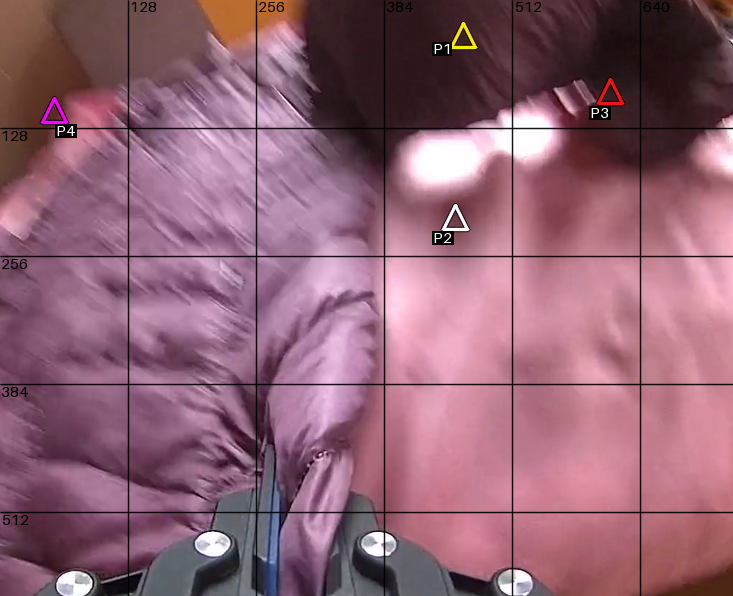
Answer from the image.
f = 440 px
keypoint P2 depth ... 24.4cm
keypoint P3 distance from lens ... 25.7cm
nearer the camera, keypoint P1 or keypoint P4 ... keypoint P1
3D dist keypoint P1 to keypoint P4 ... 156.1cm
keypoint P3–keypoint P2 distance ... 16.3cm
